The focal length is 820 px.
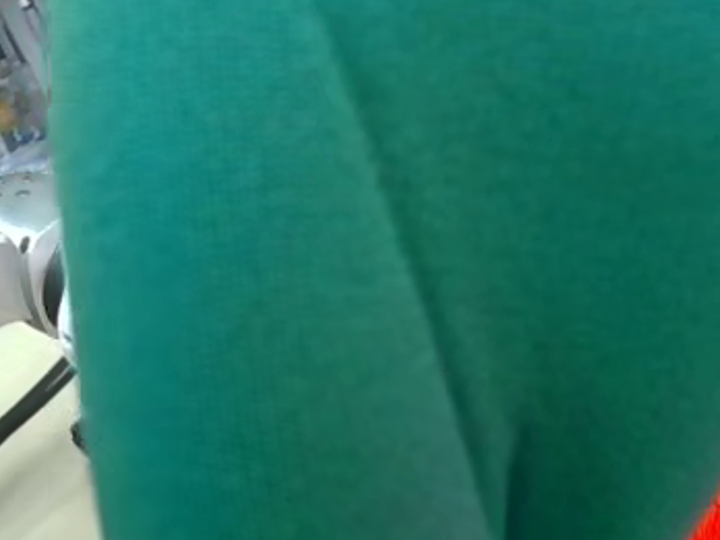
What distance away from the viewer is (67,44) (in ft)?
0.167

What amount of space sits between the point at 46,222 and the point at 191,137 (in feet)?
0.984

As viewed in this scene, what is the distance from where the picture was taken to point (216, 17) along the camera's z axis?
0.050 m

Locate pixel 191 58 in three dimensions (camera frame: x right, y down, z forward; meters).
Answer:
(-0.010, -0.013, 0.049)

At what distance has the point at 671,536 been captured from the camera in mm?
62

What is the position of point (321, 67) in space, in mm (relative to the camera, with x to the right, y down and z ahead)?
(-2, -12, 51)

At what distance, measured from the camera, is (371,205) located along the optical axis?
5.2 centimetres

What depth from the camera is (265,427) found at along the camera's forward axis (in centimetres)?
4.8

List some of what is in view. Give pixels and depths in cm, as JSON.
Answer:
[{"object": "teal shoulder strap", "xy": [332, 321], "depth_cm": 5.0}]

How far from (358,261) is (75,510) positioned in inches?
13.50

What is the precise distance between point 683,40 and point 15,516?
1.253 feet

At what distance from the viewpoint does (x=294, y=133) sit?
0.165 feet

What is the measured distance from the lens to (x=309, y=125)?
5.1 centimetres

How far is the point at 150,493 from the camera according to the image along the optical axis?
0.163 feet
